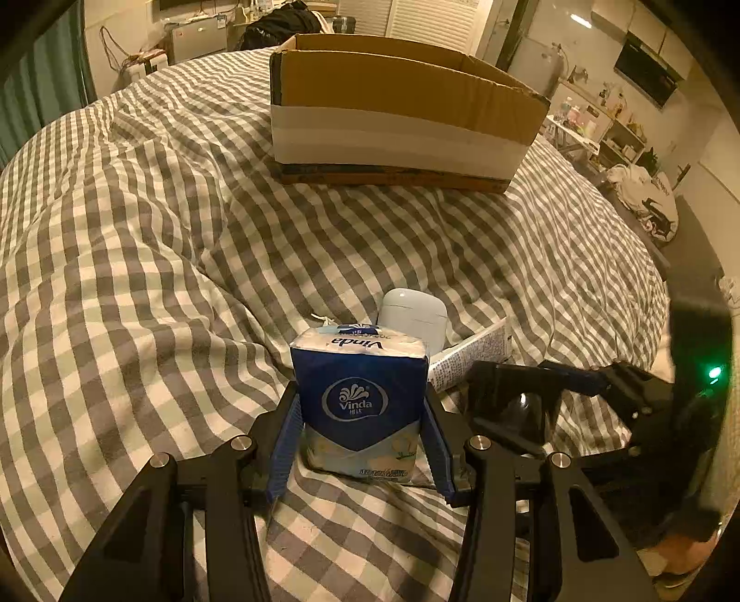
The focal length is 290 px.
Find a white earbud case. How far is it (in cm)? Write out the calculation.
Position in the image: (414, 317)
Edge pixels: (384, 296), (446, 335)
Span in the image = sqrt((446 - 384)^2 + (335 - 296)^2) = 73 px
Actual span: about 4.9 cm
Depth = focal length * actual span / span in the image = 290 * 4.9 / 73 = 19.5 cm
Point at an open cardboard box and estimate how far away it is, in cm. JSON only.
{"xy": [402, 116], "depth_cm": 15.9}
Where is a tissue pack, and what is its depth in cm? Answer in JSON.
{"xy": [360, 398], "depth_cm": 10.3}
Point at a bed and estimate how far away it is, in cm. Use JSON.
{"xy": [138, 278], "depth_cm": 11.3}
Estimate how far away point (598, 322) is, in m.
0.24
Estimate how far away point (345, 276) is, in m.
0.18
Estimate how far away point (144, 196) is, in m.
0.15
